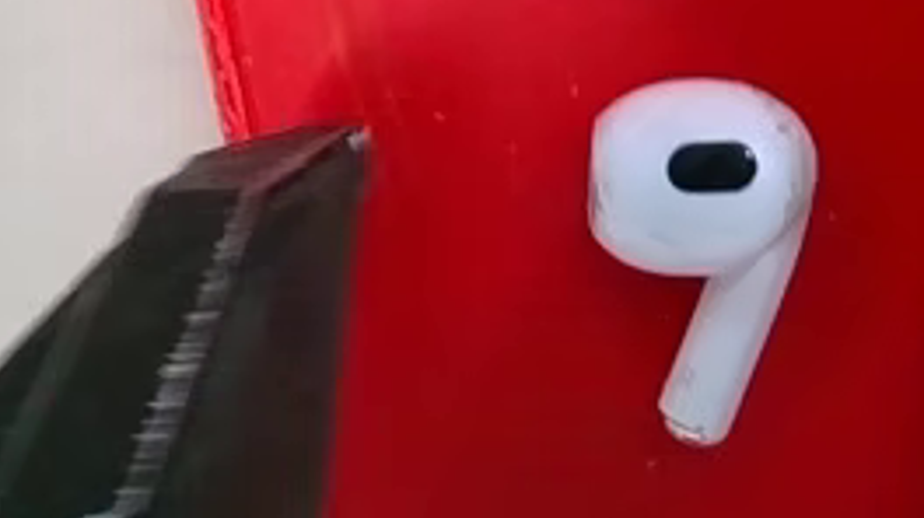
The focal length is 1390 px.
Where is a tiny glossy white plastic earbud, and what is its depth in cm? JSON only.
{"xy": [705, 166], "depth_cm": 10.7}
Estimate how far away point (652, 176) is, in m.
0.106
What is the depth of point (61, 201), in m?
0.118
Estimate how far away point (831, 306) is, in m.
0.114
